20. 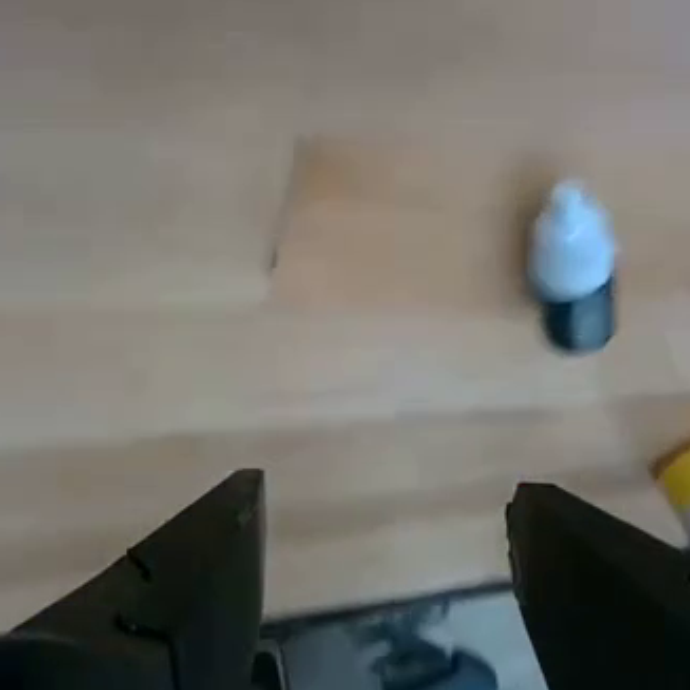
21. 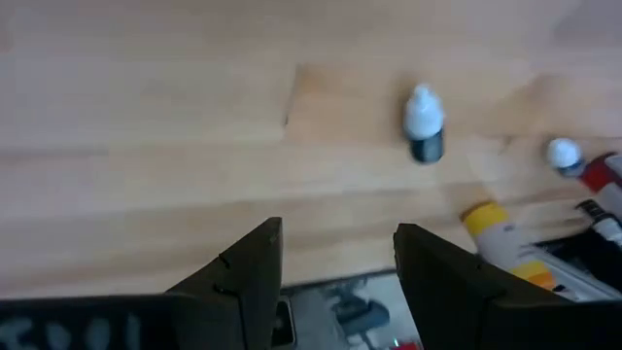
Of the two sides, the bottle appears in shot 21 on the right.
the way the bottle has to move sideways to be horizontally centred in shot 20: left.
